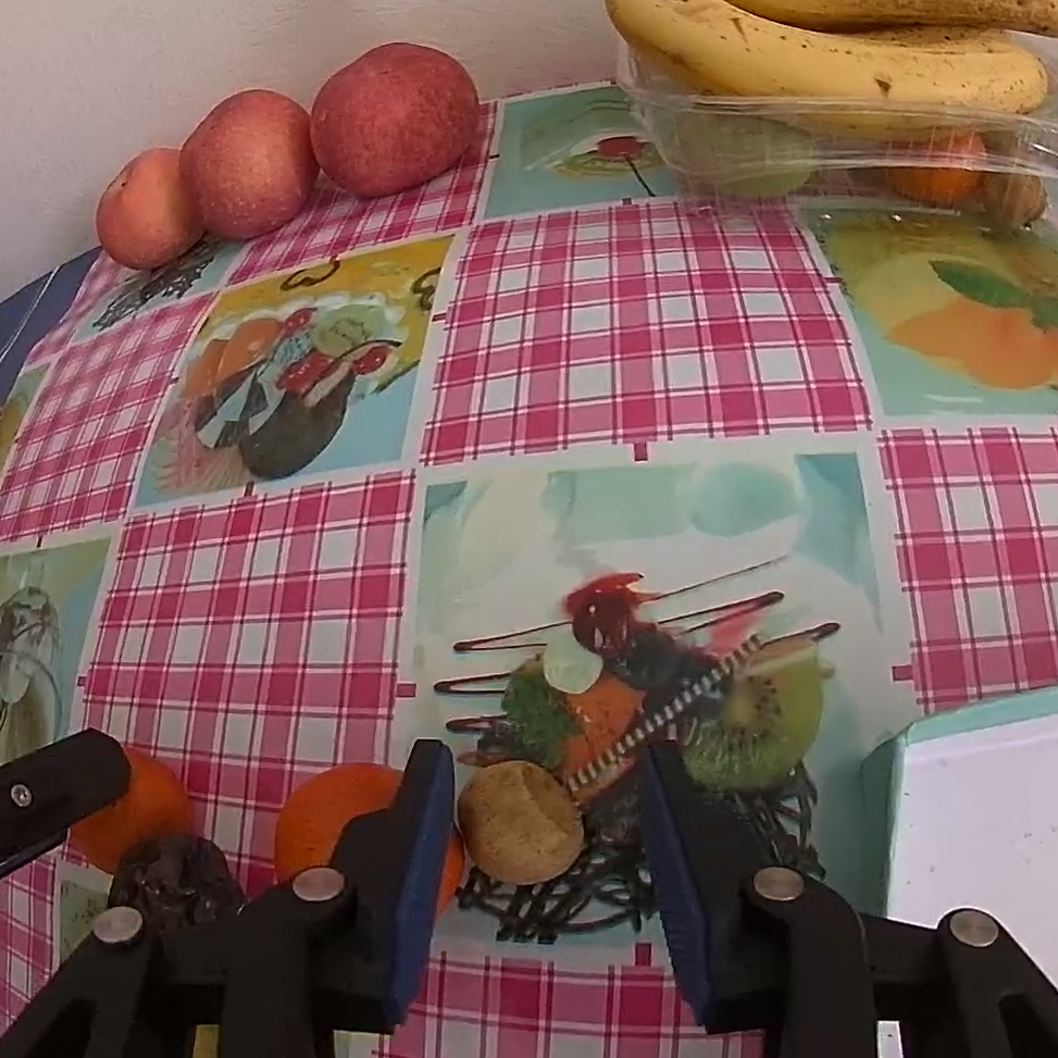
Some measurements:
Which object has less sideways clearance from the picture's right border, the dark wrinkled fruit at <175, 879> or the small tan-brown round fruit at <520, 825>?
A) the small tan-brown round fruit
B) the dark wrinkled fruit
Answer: A)
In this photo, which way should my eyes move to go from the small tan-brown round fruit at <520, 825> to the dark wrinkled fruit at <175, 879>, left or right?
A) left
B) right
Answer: A)
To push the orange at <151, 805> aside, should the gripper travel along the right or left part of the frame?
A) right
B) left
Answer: B)
